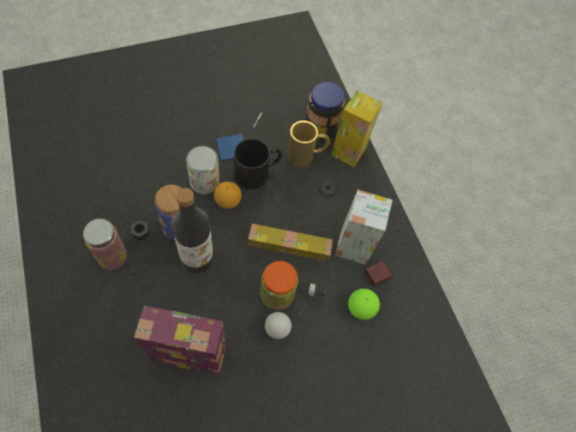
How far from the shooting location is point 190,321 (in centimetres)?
92.6

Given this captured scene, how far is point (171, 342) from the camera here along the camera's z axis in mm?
907

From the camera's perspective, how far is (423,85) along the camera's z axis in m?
2.49

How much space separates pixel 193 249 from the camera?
1.06 metres

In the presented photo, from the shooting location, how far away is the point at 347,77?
247.7 cm

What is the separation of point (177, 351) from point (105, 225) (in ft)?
1.04

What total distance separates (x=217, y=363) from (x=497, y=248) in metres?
1.51

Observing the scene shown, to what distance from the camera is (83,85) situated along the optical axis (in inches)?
55.30

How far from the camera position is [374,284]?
1191 millimetres

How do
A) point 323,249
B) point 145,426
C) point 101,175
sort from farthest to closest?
point 101,175 → point 323,249 → point 145,426

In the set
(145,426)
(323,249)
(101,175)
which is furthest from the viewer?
(101,175)

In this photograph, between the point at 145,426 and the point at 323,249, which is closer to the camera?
the point at 145,426

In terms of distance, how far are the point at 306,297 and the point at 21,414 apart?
46.16 inches

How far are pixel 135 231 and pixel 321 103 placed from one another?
54.4cm

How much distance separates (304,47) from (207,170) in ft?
1.86

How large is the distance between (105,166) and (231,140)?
1.082 feet

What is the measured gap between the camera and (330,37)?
258.8 centimetres

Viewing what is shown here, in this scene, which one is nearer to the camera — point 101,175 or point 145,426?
point 145,426

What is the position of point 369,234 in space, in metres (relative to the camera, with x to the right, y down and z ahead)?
(0.170, 0.038, 1.096)

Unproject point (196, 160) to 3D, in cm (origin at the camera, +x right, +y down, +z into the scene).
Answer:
(-21.2, -12.8, 119.4)

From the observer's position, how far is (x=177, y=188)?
1115 millimetres

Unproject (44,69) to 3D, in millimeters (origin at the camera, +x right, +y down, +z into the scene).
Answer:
(-685, -411, 1419)
